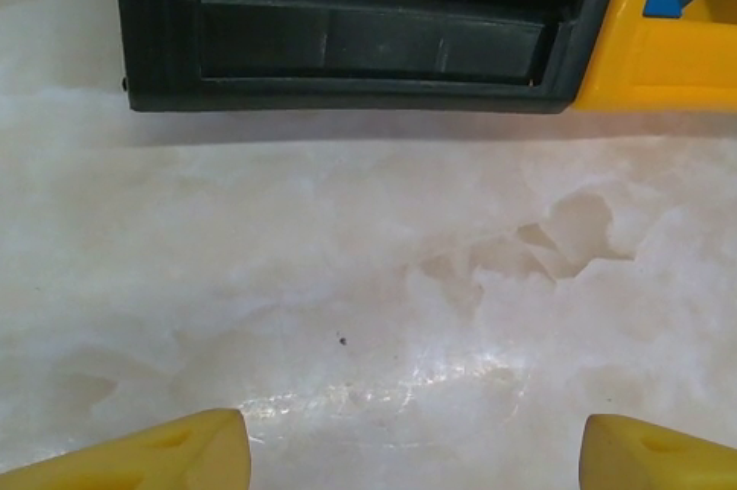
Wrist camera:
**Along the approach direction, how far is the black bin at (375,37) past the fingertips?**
Approximately 8 centimeters.

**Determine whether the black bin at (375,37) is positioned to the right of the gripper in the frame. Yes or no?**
No.

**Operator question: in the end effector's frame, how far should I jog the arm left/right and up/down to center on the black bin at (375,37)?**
1 centimeter to the left, then 5 centimeters up.

